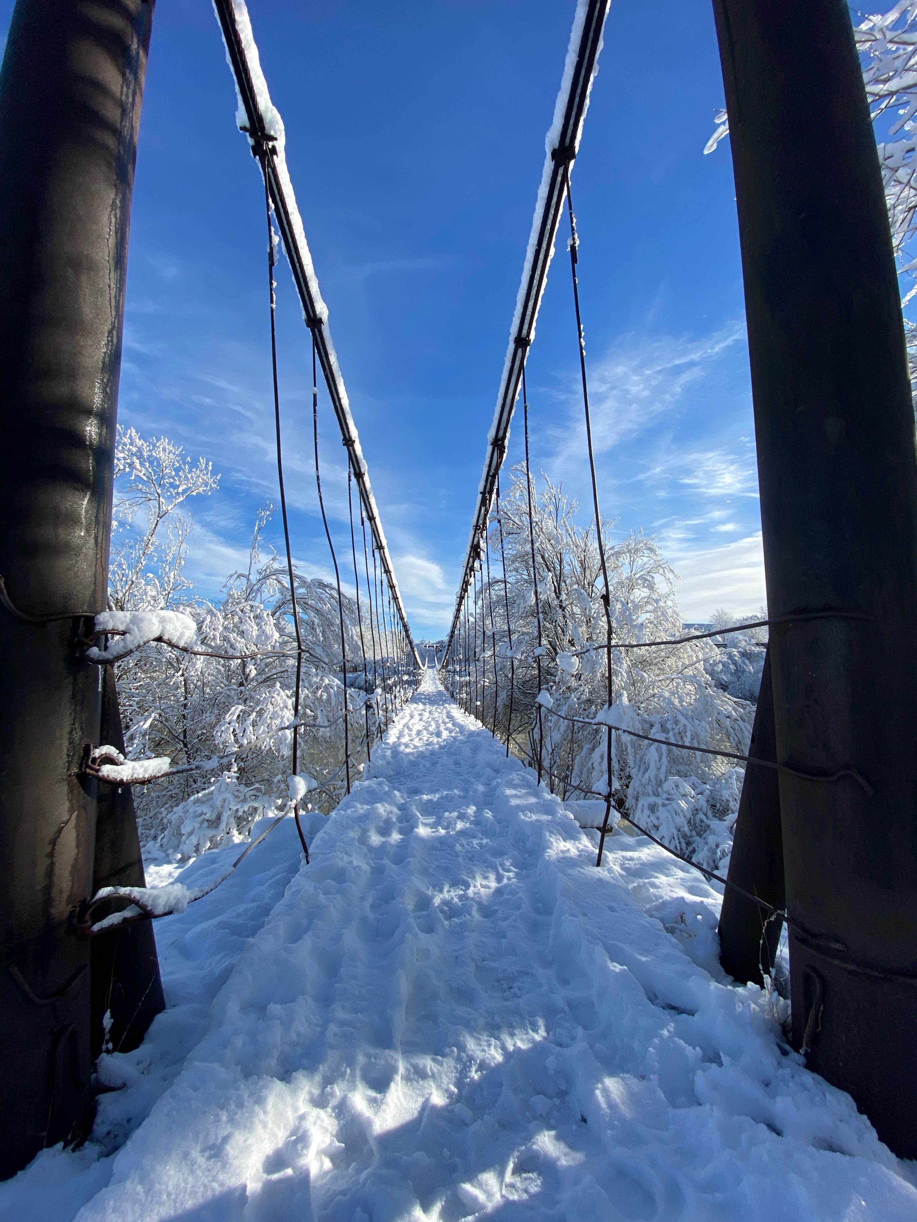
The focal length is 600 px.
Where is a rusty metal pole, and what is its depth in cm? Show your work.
Location: (756, 857)
Edges: (746, 981), (768, 646)
Span in the image = √((768 - 746)² + (981 - 646)²) = 336 px
Real span ≈ 90.8 cm
Depth = focal length × real span / span in the image = 600 × 90.8 / 336 = 162.1 cm
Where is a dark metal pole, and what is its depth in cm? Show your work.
Location: (120, 945)
Edges: (109, 666), (127, 1051)
Span in the image = √((127 - 109)² + (1051 - 666)²) = 385 px
Real span ≈ 94.8 cm
Depth = focal length × real span / span in the image = 600 × 94.8 / 385 = 147.7 cm
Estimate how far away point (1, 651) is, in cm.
120.1
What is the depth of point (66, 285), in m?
1.336
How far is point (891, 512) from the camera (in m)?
1.250
